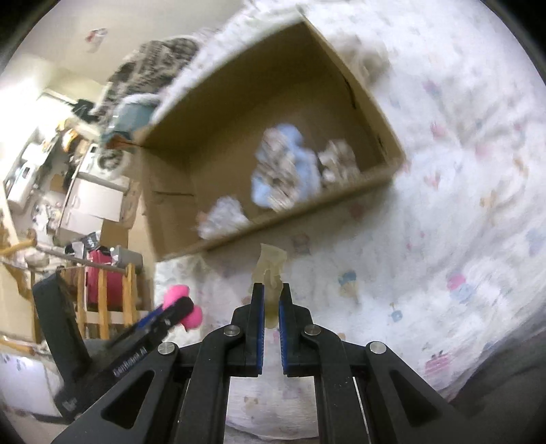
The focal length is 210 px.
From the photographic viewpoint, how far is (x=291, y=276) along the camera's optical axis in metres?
0.229

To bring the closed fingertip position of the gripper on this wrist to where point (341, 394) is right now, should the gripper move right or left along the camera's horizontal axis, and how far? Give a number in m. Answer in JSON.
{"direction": "right", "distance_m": 0.019}

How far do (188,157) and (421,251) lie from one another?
36.4 centimetres

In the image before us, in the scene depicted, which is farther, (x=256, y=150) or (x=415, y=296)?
(x=256, y=150)

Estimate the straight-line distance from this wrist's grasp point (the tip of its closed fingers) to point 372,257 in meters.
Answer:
0.105

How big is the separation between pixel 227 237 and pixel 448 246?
0.681ft

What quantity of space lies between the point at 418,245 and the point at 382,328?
0.260 feet

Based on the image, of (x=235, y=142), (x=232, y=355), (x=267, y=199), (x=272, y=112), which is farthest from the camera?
(x=235, y=142)

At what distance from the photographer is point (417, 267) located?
0.146 meters

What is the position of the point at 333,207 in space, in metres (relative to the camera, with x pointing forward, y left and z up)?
(0.221, -0.067, 0.032)

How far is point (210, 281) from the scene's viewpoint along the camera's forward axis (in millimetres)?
288

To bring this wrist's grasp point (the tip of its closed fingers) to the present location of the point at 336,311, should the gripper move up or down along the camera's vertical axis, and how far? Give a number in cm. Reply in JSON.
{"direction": "down", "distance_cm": 3.6}

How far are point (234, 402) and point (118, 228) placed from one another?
7.652 ft

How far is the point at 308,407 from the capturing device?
151mm

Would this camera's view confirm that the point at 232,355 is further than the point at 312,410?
No

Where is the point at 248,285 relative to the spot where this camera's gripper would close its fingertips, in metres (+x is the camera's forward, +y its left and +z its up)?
(0.128, 0.030, -0.023)

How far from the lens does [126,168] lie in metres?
0.756

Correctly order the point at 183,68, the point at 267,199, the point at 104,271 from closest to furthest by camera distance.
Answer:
1. the point at 267,199
2. the point at 183,68
3. the point at 104,271

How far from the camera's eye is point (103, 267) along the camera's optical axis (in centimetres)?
115.4

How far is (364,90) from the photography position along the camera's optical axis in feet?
0.382

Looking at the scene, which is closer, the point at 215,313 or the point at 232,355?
the point at 232,355

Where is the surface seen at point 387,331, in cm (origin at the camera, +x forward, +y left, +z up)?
(14.8, -10.0, -8.2)

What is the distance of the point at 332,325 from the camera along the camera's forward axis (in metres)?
0.184

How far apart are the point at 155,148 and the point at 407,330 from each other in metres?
0.389

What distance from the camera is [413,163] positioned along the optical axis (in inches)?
7.11

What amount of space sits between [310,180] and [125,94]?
758mm

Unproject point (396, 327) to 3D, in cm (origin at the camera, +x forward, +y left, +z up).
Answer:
(14.3, -10.6, -7.7)
